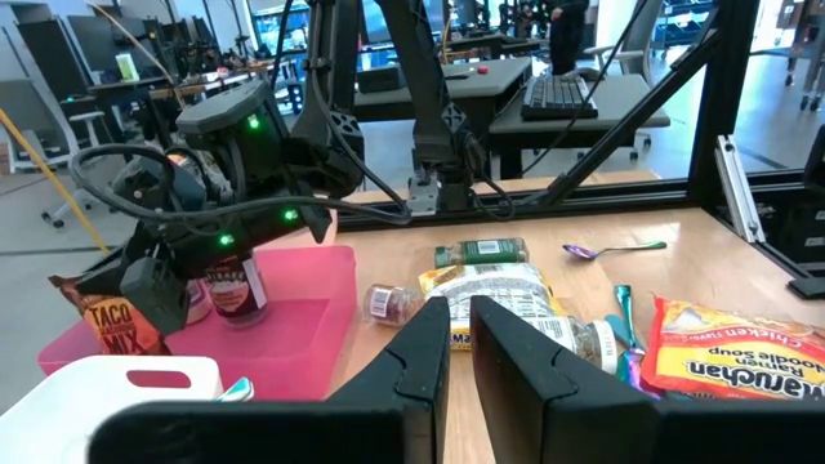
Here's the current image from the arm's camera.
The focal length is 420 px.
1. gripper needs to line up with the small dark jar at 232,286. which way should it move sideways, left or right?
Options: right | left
left
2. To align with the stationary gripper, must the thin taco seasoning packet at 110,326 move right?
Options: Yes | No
Yes
